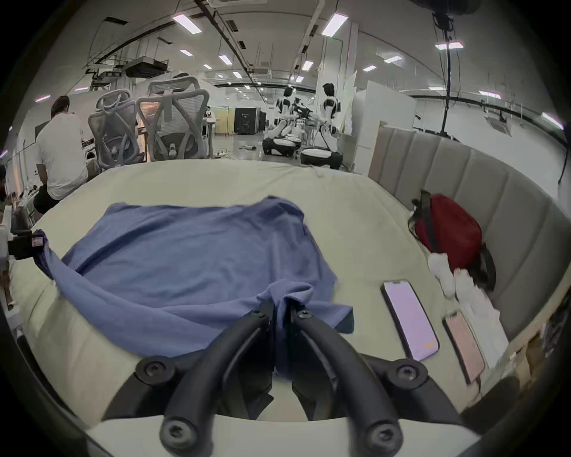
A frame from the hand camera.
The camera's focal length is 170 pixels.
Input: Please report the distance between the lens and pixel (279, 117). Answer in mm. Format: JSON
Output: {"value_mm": 2992}
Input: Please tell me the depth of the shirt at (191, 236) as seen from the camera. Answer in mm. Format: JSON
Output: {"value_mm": 324}
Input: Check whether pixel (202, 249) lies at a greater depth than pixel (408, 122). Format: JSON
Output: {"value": false}
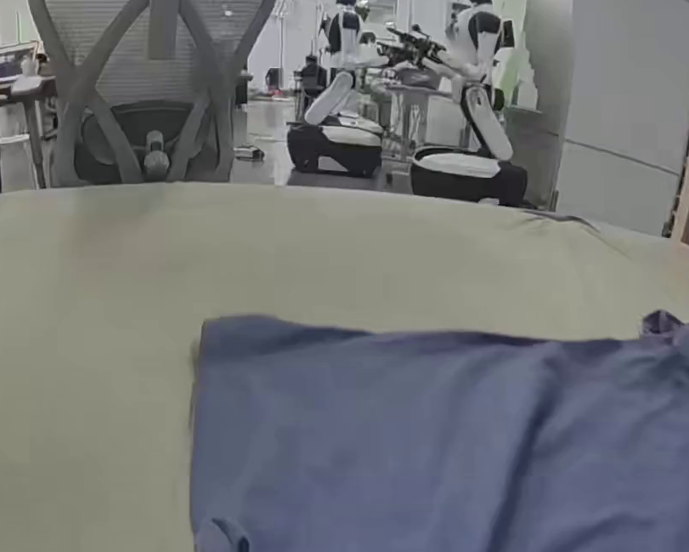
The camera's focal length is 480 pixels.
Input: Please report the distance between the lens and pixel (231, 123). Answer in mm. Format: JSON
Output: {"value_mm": 1179}
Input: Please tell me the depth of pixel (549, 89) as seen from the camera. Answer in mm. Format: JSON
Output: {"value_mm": 3077}
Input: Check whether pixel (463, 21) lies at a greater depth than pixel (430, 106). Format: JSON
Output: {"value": false}
